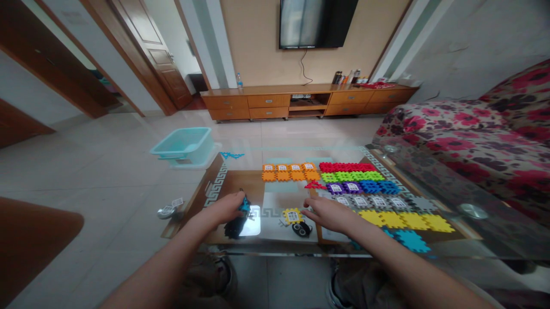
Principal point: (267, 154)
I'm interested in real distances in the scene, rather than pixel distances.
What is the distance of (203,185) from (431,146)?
4.248 feet

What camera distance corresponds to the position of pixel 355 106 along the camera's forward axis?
67.10 inches

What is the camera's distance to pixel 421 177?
895mm

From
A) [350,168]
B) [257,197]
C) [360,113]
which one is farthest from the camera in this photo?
[360,113]

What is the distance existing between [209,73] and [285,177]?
1.953m

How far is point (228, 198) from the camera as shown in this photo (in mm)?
365

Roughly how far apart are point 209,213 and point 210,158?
1.334 feet

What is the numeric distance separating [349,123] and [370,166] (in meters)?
1.691

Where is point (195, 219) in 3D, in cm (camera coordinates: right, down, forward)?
(-15.1, 18.1, 27.9)

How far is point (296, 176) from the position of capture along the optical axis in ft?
1.683

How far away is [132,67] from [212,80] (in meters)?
0.858

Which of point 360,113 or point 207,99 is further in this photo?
point 360,113

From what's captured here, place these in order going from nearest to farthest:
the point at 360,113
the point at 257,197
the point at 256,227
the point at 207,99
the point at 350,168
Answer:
the point at 256,227
the point at 350,168
the point at 257,197
the point at 207,99
the point at 360,113

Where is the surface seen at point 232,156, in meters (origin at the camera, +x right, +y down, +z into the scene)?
(-0.172, 0.017, 0.651)

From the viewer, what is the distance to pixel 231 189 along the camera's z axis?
2.825 ft

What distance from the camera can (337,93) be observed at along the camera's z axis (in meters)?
1.566

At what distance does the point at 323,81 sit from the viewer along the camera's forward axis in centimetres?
183.5

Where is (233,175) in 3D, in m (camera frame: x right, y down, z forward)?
(-0.250, 0.210, 0.965)

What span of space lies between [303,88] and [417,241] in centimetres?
219.6

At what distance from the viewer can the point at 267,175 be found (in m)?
0.524

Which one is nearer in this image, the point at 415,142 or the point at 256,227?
the point at 256,227

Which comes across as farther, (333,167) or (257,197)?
(257,197)

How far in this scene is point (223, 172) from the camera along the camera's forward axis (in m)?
0.571
